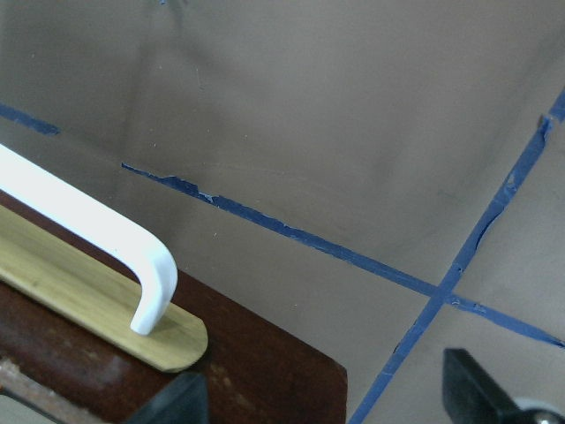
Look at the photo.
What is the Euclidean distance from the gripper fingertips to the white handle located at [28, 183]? 4.8 in
